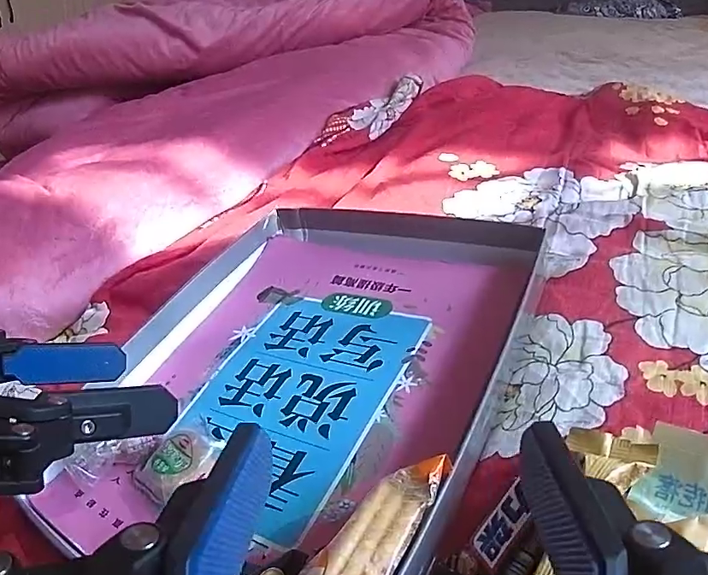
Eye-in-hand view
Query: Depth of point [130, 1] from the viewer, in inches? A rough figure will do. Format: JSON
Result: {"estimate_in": 30}
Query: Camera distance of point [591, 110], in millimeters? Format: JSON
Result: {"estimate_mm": 578}
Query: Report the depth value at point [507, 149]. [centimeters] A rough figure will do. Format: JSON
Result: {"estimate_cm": 52}
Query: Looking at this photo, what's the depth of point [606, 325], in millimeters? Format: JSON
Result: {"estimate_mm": 281}
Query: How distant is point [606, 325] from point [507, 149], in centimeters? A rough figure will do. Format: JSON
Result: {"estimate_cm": 29}
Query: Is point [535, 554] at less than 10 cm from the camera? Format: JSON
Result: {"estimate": false}
